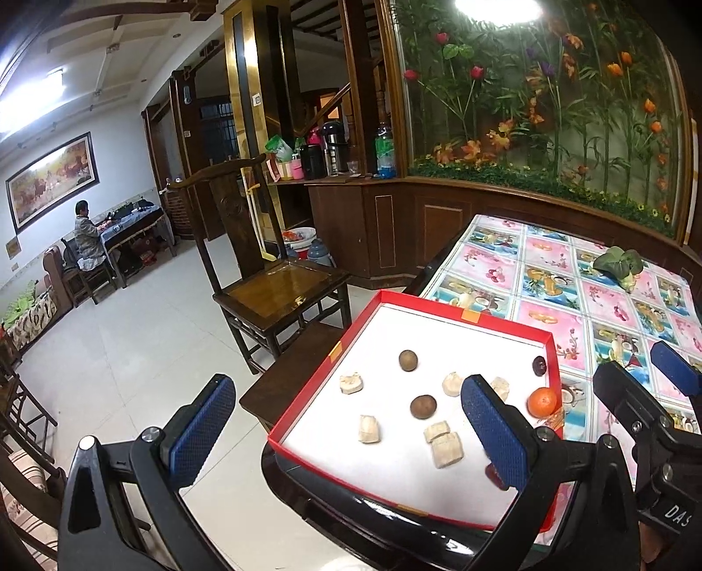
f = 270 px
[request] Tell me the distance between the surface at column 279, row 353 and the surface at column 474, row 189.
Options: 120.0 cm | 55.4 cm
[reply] 120.0 cm
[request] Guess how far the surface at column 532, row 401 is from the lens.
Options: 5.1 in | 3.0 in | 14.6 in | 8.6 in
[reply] 8.6 in
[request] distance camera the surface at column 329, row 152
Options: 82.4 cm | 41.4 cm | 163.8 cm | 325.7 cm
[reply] 163.8 cm
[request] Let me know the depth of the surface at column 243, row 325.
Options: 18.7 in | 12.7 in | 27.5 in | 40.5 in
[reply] 40.5 in
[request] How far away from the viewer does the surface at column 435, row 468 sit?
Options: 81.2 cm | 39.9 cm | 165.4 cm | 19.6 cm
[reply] 19.6 cm
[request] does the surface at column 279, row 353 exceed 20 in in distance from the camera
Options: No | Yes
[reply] Yes
